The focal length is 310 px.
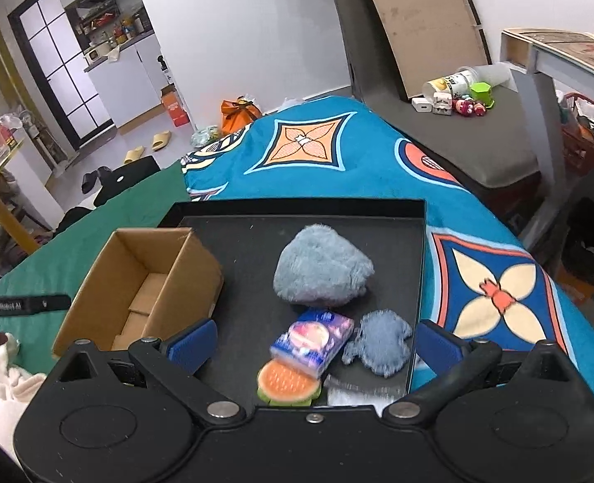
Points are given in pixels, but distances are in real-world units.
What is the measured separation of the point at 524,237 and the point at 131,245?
75.8 cm

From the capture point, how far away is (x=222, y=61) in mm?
1363

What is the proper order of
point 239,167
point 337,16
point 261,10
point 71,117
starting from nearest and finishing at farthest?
point 239,167
point 261,10
point 337,16
point 71,117

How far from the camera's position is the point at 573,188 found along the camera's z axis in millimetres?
474

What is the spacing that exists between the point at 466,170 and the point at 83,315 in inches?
23.82

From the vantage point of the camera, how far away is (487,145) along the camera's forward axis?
48.1cm

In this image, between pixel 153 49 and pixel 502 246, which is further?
pixel 153 49

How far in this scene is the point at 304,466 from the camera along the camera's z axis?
0.042 metres

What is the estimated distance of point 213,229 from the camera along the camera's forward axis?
481 millimetres

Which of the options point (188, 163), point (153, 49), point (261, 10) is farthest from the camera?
point (153, 49)

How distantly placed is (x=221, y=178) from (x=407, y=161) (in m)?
0.341

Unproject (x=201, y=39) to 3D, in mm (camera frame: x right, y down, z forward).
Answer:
(-489, -1004, 1254)

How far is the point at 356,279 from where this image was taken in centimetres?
29.1

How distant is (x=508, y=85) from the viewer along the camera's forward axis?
0.635 m

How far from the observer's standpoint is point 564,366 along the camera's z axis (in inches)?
2.26

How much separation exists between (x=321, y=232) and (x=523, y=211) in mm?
577

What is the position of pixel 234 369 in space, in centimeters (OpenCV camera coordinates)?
(-7.1, 14.1, 31.6)

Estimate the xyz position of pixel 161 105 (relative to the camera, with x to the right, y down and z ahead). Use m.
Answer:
(-1.220, -1.206, 2.369)

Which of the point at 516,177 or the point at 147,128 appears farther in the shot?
the point at 147,128

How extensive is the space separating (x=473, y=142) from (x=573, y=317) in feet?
1.265

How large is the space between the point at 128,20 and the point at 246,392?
10.227ft

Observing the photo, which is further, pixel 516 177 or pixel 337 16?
pixel 337 16

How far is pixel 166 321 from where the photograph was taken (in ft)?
0.942
